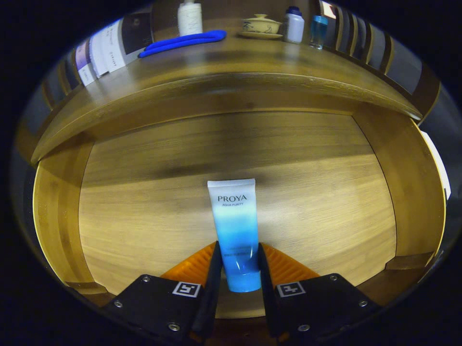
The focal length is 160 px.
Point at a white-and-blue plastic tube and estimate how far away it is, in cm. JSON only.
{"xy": [235, 226], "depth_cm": 11.9}
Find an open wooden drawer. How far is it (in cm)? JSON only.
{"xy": [321, 202], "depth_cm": 16.3}
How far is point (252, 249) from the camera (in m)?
0.12
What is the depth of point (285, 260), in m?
0.10
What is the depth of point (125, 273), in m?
0.13
